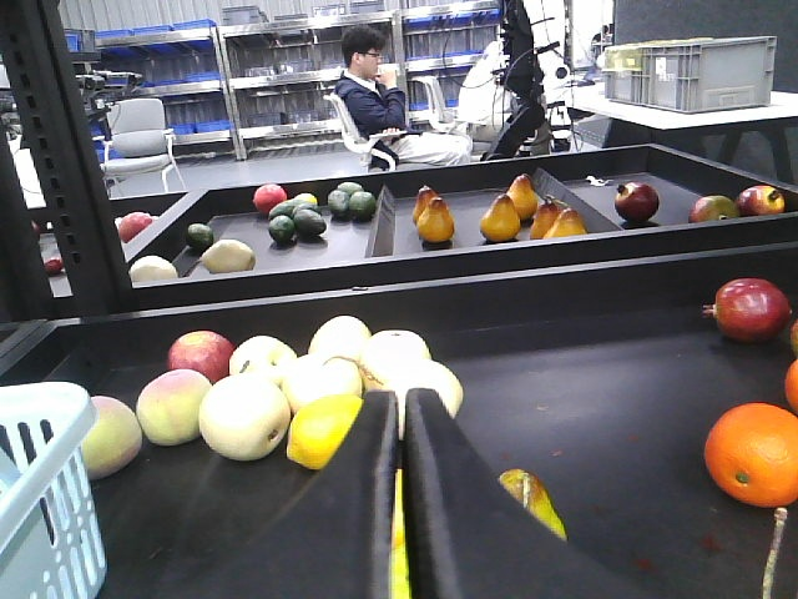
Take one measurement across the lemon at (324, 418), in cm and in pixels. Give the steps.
Physical size: about 7.1 cm
Endpoints: (299, 463), (338, 394)
Size in pixels = sqrt((338 - 299)^2 + (463 - 394)^2) = 79 px
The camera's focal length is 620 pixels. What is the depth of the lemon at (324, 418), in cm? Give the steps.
Distance = focal length * physical size / size in pixels = 620 * 7.1 / 79 = 55.7 cm
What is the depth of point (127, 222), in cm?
135.4
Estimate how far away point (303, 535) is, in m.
0.07
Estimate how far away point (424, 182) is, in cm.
158.9
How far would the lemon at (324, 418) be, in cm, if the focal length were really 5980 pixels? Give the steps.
Distance = focal length * physical size / size in pixels = 5980 * 7.1 / 79 = 537.4 cm
